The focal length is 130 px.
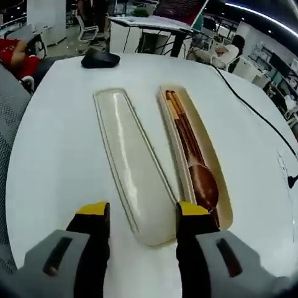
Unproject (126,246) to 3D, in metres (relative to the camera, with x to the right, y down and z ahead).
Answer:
(-0.021, 0.097, 0.103)

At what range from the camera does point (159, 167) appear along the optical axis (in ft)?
0.51

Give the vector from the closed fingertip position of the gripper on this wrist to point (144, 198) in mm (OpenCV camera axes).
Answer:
(-7, 1, 3)

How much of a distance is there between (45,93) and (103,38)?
285.0cm

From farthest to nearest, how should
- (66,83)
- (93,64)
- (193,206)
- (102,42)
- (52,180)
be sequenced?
(102,42), (93,64), (66,83), (52,180), (193,206)

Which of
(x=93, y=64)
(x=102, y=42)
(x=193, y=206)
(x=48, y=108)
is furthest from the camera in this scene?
(x=102, y=42)

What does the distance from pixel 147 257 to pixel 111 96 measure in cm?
23.5

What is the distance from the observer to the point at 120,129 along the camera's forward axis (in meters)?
0.17

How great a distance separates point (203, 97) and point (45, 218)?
0.35m

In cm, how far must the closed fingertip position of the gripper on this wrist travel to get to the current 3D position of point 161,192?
1.6

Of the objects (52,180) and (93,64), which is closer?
(52,180)

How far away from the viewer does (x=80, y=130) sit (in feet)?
0.52

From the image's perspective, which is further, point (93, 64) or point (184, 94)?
point (93, 64)

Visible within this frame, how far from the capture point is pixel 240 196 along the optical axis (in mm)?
154

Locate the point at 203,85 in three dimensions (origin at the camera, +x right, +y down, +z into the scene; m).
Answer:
(0.150, -0.169, 0.302)

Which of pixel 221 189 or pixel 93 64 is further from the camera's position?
pixel 93 64

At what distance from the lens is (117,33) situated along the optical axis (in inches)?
48.03

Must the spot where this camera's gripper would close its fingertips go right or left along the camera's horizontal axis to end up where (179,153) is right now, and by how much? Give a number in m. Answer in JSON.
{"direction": "right", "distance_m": 0.035}

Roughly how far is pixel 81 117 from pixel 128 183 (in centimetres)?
11.9

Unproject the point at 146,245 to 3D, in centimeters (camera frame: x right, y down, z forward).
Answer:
(0.0, 9.7, 10.7)

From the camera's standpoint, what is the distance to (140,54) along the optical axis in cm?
33.9

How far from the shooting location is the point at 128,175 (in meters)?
0.14

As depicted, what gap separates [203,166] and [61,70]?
1.223 feet

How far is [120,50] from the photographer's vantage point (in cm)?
149.2

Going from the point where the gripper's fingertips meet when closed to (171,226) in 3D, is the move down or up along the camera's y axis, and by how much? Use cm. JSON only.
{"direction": "down", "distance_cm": 3.1}

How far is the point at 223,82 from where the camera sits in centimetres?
36.8

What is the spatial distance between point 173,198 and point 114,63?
0.994ft
